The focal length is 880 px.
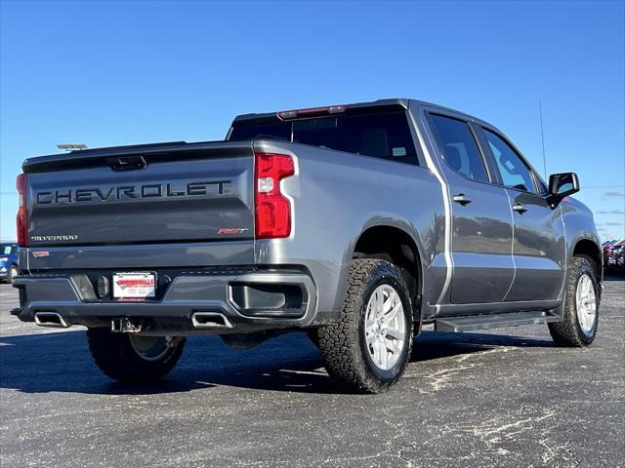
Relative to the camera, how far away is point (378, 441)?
13.9 ft

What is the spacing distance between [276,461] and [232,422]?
0.92 m

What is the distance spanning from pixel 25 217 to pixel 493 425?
3.16 metres

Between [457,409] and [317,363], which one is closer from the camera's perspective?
[457,409]

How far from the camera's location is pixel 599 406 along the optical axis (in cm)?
517

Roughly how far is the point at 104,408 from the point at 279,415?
1.18 metres

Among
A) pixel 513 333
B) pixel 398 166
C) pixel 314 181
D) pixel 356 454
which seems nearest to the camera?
pixel 356 454

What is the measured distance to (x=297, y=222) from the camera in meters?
4.88

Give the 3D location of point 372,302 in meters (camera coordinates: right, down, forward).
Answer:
(0.38, 0.44, 5.59)

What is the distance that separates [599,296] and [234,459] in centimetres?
592

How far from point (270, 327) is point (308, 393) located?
36.6 inches

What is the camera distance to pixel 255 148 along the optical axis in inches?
191

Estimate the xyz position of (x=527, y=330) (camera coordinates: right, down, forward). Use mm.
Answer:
(2552, 1140, 10391)

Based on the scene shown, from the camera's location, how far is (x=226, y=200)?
16.0 ft

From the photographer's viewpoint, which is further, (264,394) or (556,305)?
(556,305)

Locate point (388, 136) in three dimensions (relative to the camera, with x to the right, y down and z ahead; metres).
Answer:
(0.58, -0.74, 6.71)

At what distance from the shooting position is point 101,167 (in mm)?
5340

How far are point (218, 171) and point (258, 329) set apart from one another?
918 millimetres

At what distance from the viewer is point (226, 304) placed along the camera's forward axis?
4.84 meters

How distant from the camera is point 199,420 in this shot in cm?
485

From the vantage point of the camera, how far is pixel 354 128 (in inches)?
270

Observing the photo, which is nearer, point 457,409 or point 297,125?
point 457,409

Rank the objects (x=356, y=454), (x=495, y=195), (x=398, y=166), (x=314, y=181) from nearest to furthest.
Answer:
(x=356, y=454), (x=314, y=181), (x=398, y=166), (x=495, y=195)
